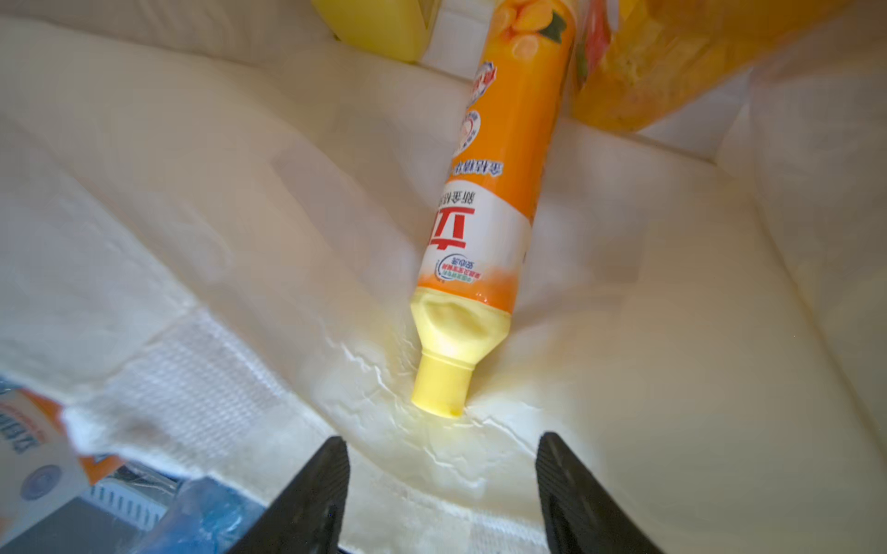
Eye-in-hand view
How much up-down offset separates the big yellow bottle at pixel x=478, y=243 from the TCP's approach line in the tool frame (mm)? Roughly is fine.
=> Up: 33 mm
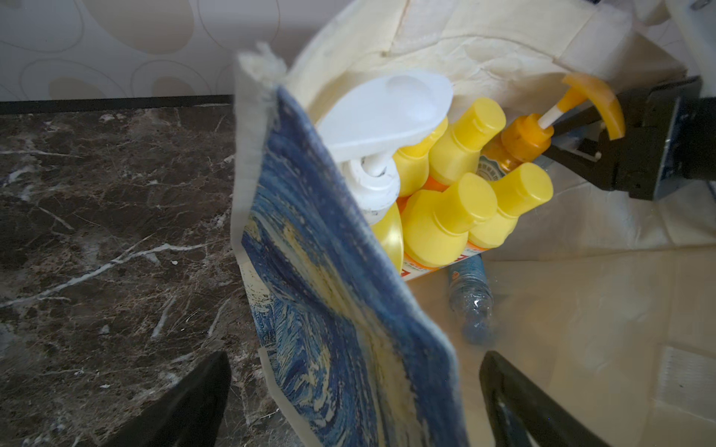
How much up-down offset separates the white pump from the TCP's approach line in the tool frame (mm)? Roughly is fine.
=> Up: 82 mm
